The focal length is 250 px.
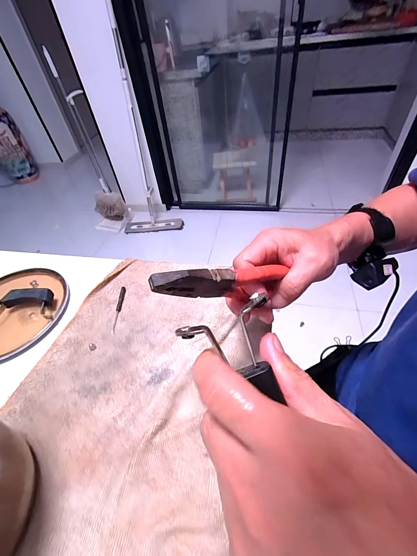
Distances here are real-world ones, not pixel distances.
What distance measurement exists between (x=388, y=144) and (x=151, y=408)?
108.82 inches

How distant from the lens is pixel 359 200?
216.2 centimetres

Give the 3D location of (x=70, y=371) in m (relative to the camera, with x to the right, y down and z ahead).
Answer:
(-0.176, 0.119, 0.322)

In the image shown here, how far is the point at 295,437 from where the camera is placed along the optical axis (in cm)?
10.5

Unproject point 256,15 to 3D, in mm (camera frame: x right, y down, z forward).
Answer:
(341, -1868, 1796)

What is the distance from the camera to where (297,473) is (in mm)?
97

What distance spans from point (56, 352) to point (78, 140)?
8.237ft

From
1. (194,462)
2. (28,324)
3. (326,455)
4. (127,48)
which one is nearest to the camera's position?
(326,455)

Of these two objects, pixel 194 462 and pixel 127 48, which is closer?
pixel 194 462

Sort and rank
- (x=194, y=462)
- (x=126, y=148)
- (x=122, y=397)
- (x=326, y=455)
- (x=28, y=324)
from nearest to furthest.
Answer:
1. (x=326, y=455)
2. (x=194, y=462)
3. (x=122, y=397)
4. (x=28, y=324)
5. (x=126, y=148)

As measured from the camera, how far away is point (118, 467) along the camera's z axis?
0.810ft

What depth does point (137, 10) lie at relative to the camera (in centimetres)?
117.7

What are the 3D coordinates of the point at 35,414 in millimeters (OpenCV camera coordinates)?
(-199, 157, 290)

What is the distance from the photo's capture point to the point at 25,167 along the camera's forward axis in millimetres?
2164

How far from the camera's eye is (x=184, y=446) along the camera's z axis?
256mm

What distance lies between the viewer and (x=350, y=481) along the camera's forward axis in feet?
0.318

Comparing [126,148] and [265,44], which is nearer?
[126,148]

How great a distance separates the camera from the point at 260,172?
193.2 cm

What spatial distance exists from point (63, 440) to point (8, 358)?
6.08 inches

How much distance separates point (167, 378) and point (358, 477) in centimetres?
23.9

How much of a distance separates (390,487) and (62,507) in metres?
0.276

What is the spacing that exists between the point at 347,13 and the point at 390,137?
3.158 ft

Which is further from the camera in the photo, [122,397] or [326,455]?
[122,397]
